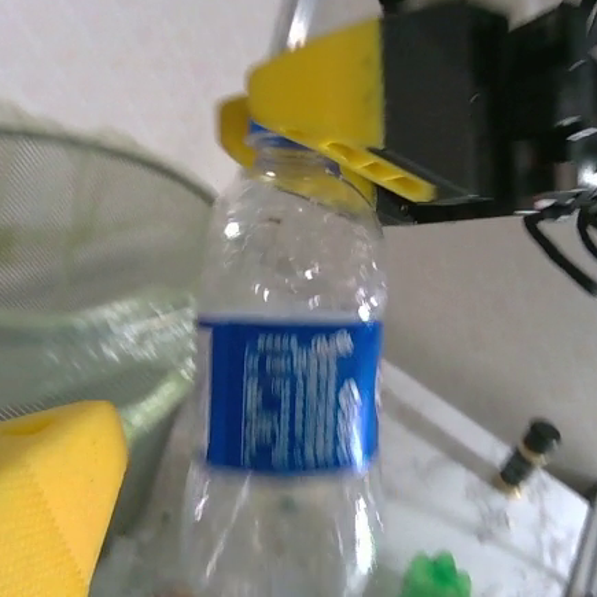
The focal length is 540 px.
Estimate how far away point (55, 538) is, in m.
0.077
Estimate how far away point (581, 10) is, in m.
0.161
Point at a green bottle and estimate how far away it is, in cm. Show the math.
Position in the image: (430, 577)
Edge pixels: (405, 574), (467, 574)
Apparent span = 467 - 405 = 62 px
Actual span ~ 5.7 cm
Distance = focal length * actual span / apparent span = 540 * 5.7 / 62 = 49.6 cm
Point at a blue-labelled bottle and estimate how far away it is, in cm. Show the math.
Position in the image: (283, 501)
Edge pixels: (200, 362), (377, 365)
Apparent span = sqrt((377 - 200)**2 + (365 - 362)**2) = 177 px
Actual span ~ 5.0 cm
Distance = focal length * actual span / apparent span = 540 * 5.0 / 177 = 15.3 cm
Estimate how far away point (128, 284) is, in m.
0.488
